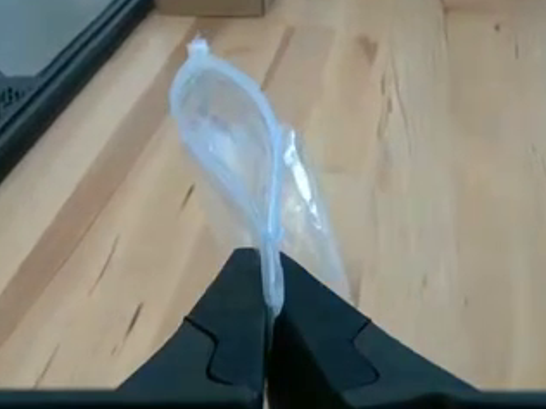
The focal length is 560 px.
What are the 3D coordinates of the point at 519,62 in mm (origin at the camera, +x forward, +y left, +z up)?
(426, -178, 104)

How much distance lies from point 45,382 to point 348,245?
0.522ft

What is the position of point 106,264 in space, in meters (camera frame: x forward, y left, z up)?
(0.289, 0.088, -0.032)

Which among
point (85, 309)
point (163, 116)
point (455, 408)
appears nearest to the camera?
point (455, 408)

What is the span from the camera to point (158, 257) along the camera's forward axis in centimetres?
29.2

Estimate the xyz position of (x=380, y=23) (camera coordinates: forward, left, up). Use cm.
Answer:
(48.6, -9.1, 15.5)

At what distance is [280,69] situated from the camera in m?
0.43

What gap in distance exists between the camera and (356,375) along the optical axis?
0.207 ft

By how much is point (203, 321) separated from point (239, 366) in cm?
1.3

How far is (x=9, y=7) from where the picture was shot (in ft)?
7.98

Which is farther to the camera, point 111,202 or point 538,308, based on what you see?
point 111,202

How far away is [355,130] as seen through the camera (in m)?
0.37

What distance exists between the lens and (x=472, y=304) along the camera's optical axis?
26.6 centimetres

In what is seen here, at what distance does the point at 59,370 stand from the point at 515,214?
24.1cm

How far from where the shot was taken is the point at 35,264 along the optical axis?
29.0cm

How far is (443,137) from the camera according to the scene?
0.36 m

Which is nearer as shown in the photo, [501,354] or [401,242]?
[501,354]

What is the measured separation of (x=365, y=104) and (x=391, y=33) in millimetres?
110

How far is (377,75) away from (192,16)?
196 millimetres

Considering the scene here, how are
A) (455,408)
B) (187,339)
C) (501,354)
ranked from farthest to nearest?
1. (501,354)
2. (187,339)
3. (455,408)

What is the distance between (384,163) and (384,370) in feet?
0.95

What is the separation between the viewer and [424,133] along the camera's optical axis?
364 mm

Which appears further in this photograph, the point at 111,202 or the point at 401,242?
the point at 111,202
